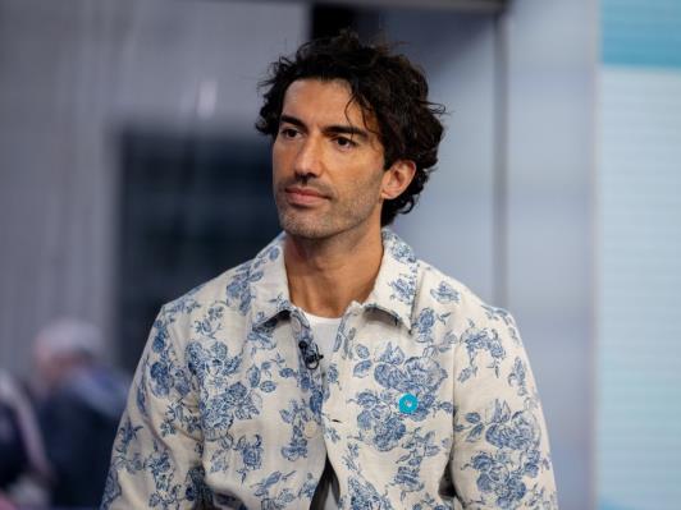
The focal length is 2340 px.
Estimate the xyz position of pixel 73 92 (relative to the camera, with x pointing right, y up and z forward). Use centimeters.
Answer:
(-83, 50, 725)

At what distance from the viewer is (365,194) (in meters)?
4.12

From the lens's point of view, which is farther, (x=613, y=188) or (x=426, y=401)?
(x=613, y=188)

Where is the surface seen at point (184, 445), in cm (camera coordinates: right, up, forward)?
(-27, -33, 410)

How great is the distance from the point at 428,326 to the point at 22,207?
327cm

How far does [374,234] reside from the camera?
4285 millimetres

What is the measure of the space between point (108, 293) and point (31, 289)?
0.24 m

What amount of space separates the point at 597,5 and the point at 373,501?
9.40ft

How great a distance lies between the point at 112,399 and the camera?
288 inches

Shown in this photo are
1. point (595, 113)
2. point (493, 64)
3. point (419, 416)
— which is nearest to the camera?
point (419, 416)

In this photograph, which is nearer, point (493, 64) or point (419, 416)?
point (419, 416)

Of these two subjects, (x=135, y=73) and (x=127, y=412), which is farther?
(x=135, y=73)

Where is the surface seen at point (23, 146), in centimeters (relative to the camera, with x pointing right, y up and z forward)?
(-97, 33, 717)

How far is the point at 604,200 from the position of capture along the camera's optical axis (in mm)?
6410

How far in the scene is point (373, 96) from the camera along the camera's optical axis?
4.17m

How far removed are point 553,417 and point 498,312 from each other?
102 inches

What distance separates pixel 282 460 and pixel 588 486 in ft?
8.47

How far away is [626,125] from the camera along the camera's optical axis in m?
6.37

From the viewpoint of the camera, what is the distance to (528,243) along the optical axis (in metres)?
7.31

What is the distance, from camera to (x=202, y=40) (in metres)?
7.44

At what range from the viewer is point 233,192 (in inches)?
295

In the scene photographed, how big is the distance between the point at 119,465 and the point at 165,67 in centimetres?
340

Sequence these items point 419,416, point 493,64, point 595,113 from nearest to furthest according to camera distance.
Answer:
point 419,416, point 595,113, point 493,64
